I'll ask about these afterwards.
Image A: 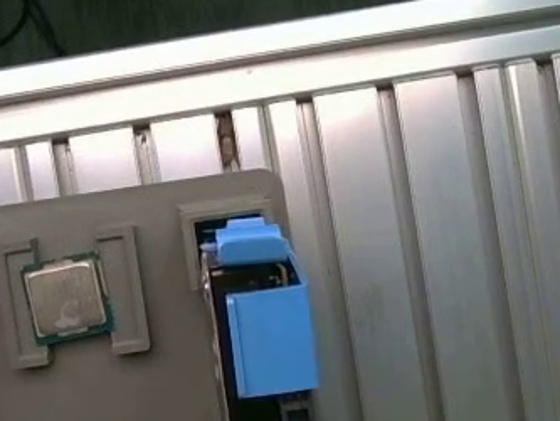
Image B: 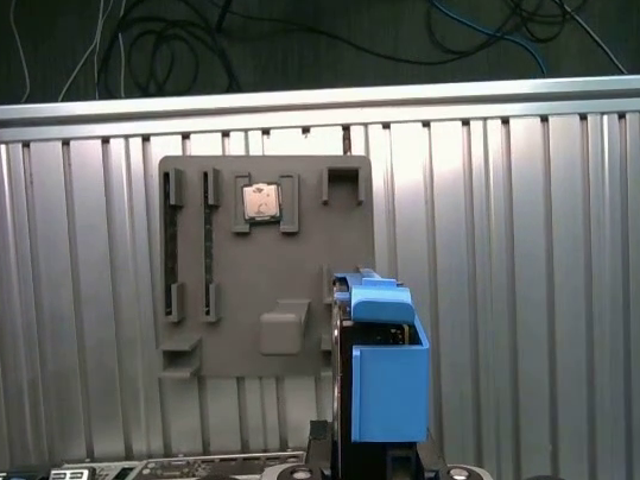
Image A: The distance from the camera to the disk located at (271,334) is 164 mm.
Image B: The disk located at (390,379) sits 111 mm from the camera.
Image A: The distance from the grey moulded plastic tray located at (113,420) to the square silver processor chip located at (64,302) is 63 mm.
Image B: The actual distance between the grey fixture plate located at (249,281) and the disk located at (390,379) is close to 365 mm.
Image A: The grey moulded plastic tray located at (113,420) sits 311 mm from the camera.
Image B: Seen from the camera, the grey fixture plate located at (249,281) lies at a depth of 466 mm.
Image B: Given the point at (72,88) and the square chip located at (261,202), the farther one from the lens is the point at (72,88).
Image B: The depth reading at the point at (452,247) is 467 mm.
